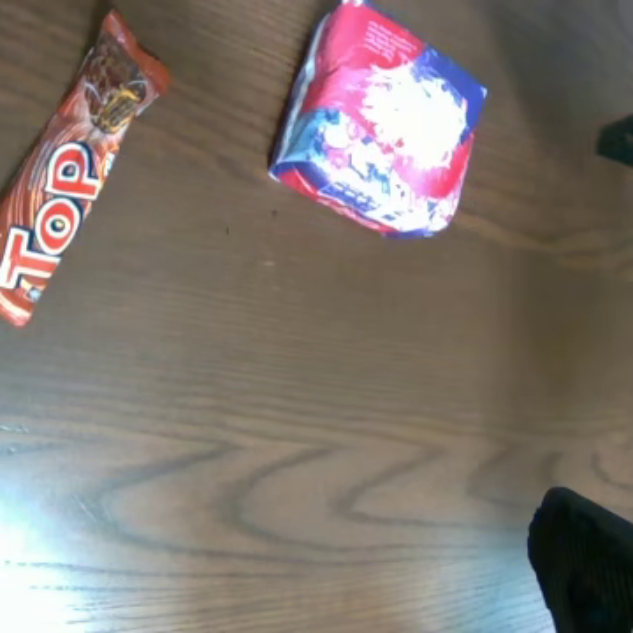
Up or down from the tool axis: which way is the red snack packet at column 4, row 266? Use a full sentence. For pointing at the red snack packet at column 4, row 266, the required vertical shift in the gripper's frame is down.
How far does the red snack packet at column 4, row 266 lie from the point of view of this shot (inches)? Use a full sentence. In camera coordinates, the red snack packet at column 4, row 266 has a depth of 11.8in.
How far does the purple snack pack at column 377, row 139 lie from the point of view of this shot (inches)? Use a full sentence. In camera coordinates, the purple snack pack at column 377, row 139 has a depth of 14.2in.
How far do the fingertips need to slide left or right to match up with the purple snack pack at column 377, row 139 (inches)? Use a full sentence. The side offset from the fingertips to the purple snack pack at column 377, row 139 works out to 3.0in right.
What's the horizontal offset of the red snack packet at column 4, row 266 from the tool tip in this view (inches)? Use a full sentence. Measured left/right from the fingertips, the red snack packet at column 4, row 266 sits 5.3in left.
